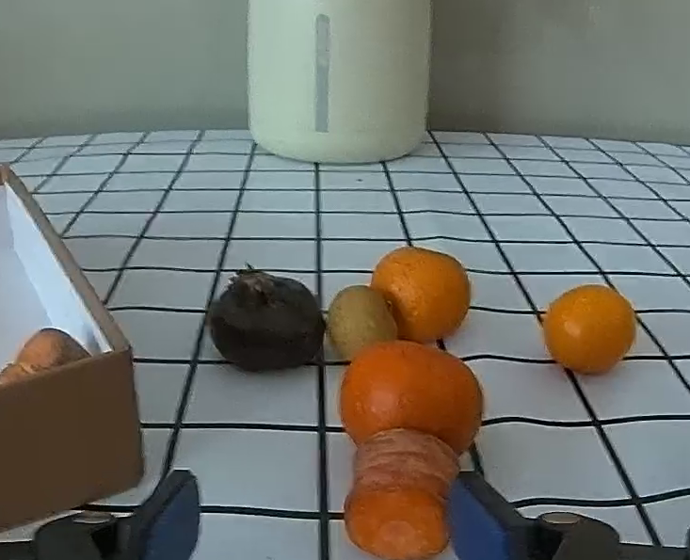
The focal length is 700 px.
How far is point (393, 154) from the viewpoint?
49.9 cm

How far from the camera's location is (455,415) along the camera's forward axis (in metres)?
0.192

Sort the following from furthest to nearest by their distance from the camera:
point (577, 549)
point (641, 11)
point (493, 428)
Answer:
1. point (641, 11)
2. point (493, 428)
3. point (577, 549)

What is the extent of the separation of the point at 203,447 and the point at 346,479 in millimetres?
47

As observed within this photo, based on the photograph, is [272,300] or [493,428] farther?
[272,300]

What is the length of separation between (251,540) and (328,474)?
1.39 inches

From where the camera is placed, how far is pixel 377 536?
0.164 m

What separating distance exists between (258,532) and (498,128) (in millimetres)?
508

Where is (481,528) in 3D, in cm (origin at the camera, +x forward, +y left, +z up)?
(10.7, -2.2, -4.0)

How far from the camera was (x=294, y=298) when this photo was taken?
255mm

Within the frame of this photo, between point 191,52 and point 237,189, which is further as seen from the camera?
point 191,52

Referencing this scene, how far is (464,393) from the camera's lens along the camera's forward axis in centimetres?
19.6

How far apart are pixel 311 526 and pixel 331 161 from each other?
339 mm

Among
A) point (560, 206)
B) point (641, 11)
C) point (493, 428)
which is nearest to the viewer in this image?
point (493, 428)

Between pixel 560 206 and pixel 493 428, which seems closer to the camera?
pixel 493 428

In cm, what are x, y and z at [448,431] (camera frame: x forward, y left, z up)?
(19.1, -2.9, -4.2)

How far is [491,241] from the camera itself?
372 millimetres

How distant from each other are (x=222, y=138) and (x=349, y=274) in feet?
0.870

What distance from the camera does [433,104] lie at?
1.988 ft

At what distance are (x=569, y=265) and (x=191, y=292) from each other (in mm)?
188

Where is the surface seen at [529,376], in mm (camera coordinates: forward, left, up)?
(255, -69, -36)

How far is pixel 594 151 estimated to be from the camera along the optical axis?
555 mm

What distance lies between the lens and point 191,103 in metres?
0.598
